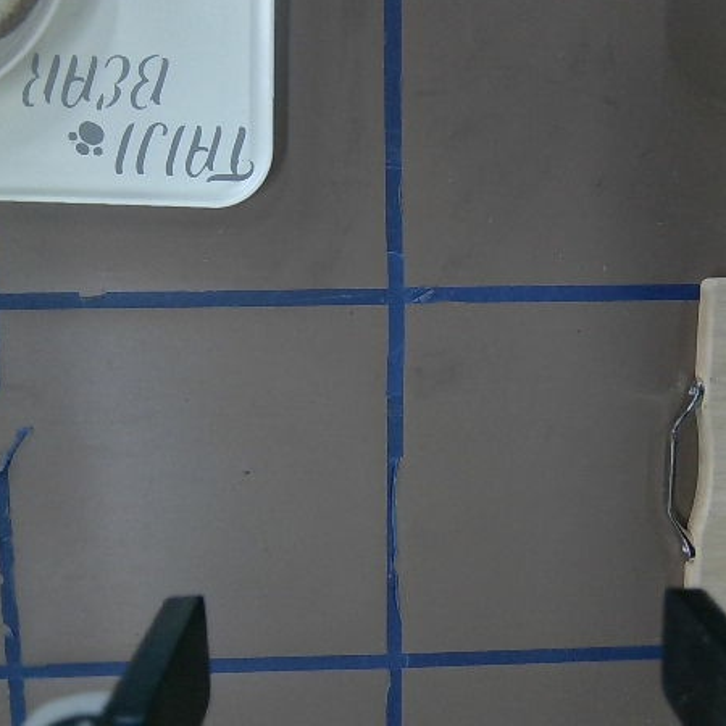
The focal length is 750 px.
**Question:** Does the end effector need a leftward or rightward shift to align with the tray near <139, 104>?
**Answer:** left

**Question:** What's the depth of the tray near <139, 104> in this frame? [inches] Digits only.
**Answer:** 17.1

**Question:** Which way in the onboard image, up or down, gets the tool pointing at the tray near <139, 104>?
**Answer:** up

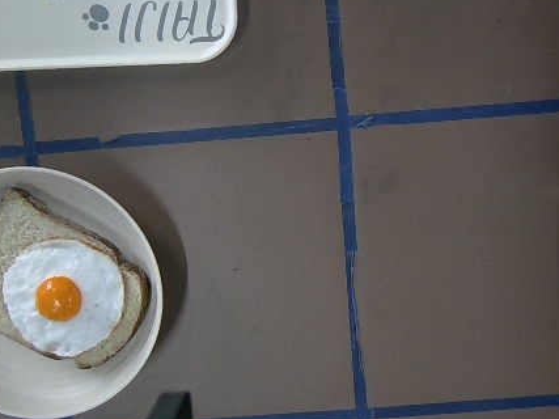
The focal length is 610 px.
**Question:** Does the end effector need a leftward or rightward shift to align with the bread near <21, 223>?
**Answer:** left

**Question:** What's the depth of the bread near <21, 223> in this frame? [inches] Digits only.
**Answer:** 18.1

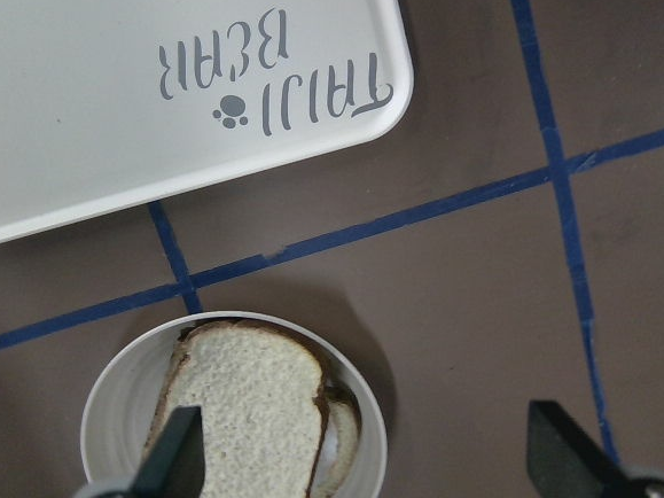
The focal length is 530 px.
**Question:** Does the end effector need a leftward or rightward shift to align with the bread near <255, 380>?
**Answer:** left

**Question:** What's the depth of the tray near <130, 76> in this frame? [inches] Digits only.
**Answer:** 12.4

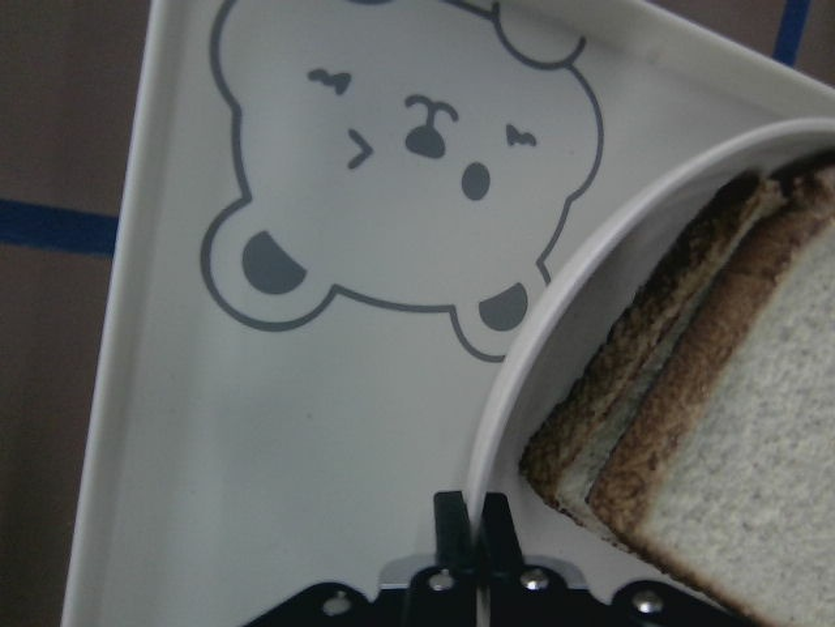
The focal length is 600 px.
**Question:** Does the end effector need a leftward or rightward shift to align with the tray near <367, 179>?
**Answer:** left

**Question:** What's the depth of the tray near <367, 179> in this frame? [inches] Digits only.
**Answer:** 6.5

